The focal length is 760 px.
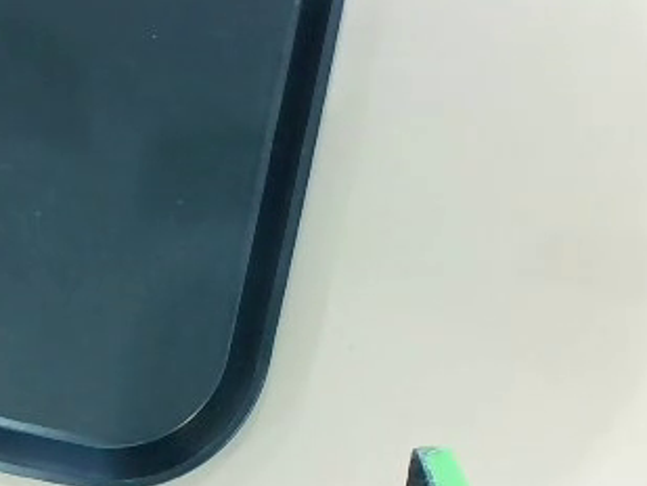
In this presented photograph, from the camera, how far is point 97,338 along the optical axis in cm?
27.9

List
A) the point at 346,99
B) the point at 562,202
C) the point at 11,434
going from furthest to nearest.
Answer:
the point at 562,202
the point at 346,99
the point at 11,434

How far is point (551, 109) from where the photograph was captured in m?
0.326

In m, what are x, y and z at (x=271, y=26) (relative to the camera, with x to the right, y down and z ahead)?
(-0.019, -0.085, 0.290)

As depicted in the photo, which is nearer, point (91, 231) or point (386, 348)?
point (91, 231)

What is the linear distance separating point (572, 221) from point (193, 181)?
169 mm

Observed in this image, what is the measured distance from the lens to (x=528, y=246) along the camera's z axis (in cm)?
32.6

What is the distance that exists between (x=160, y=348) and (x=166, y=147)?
0.255ft

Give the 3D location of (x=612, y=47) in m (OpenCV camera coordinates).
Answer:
(0.138, -0.091, 0.334)

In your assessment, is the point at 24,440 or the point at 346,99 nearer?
the point at 24,440

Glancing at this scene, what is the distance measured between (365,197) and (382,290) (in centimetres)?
3.8

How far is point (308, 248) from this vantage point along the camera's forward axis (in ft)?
0.992

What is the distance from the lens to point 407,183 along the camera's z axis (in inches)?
12.24

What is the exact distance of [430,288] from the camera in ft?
1.036

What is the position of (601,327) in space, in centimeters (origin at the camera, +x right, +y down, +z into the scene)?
(13.1, 3.9, 33.8)

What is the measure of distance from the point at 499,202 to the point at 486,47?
67 millimetres

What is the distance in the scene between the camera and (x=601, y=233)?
0.336 m

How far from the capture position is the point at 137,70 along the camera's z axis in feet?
0.912

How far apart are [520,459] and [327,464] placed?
0.092 metres

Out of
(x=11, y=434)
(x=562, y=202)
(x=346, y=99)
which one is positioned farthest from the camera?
(x=562, y=202)

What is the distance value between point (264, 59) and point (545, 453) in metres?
0.216

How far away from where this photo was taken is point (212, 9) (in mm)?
284

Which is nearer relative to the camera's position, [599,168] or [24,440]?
[24,440]
